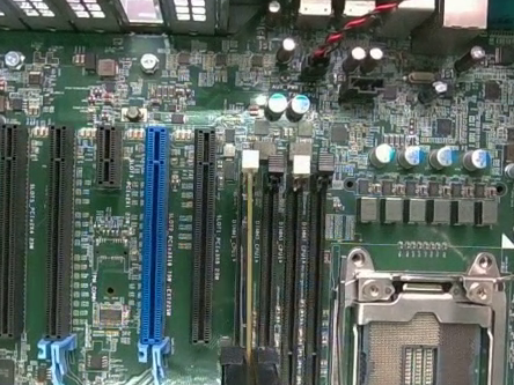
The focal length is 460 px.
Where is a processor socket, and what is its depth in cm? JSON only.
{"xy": [426, 331], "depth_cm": 19.6}
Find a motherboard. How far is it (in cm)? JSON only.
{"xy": [190, 198], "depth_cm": 19.7}
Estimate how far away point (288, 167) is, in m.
0.195
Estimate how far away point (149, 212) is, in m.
0.188
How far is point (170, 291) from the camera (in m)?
0.197
